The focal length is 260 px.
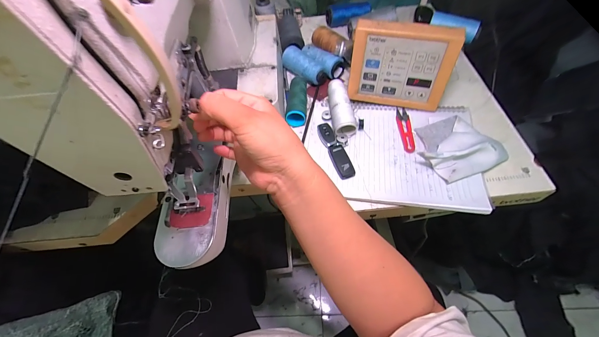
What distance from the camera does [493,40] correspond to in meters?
0.900

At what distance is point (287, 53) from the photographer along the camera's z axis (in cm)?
58.8

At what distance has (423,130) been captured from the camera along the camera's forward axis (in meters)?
0.494

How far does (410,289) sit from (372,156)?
0.809 ft

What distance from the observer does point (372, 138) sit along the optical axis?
0.495m

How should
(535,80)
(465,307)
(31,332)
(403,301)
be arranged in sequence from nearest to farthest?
(403,301) < (31,332) < (535,80) < (465,307)

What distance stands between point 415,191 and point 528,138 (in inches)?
24.42

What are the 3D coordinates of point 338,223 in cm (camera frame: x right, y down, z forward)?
(3.9, 5.5, 26.5)

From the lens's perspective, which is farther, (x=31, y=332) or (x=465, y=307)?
(x=465, y=307)

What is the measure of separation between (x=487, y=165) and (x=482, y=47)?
0.755 meters

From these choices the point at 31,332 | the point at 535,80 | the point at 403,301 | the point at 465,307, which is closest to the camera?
the point at 403,301

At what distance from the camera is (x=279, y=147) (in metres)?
0.236

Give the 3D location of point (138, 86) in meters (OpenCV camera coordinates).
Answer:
(-0.115, -0.058, 0.188)

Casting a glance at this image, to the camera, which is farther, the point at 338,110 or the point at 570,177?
the point at 570,177

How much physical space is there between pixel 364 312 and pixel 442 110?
1.336ft

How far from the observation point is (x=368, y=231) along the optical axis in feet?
0.932

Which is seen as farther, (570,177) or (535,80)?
(535,80)

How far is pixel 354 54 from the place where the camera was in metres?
0.483

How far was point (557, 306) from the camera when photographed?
3.022 ft

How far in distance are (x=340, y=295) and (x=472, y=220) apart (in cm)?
76.8

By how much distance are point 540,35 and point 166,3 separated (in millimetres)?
1057

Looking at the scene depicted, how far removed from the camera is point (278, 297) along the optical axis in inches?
40.60

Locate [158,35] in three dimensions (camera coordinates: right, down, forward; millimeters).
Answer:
(-114, -108, 214)
